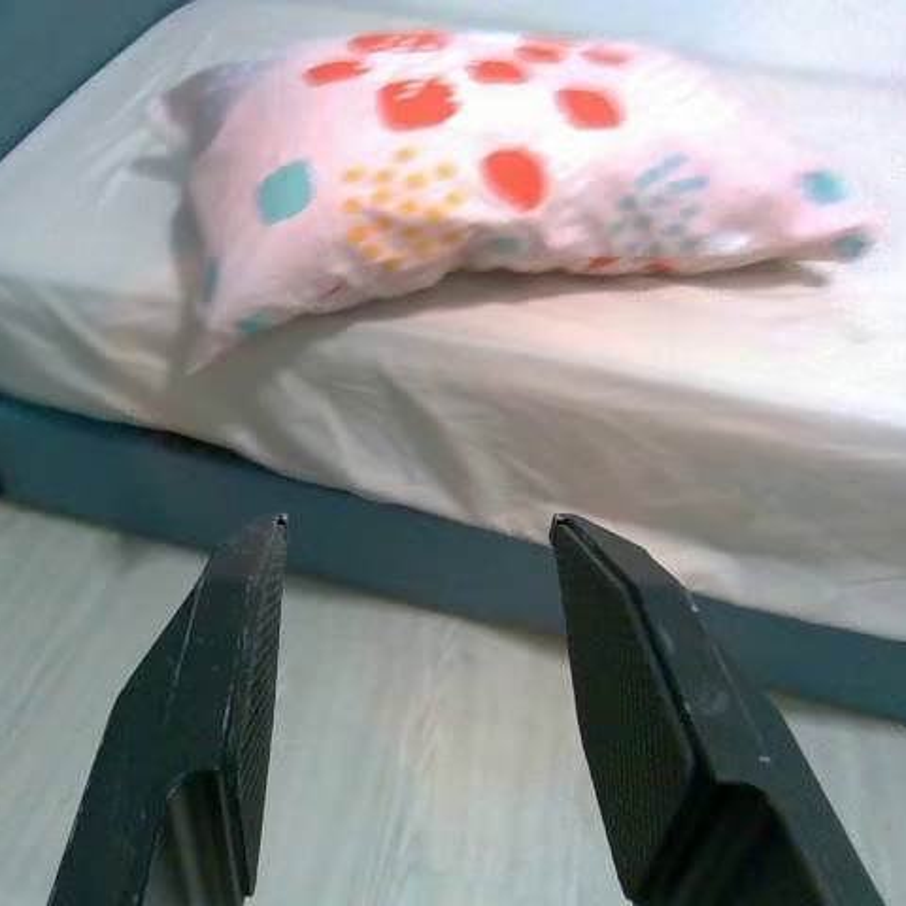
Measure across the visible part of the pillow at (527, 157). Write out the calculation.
True span ≈ 52.7 cm
Endpoints: (194, 214), (758, 119)
Span in the image = √((758 - 194)² + (214 - 119)²) = 572 px
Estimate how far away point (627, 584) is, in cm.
8.7
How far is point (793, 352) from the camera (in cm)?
68.3
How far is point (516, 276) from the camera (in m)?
0.738
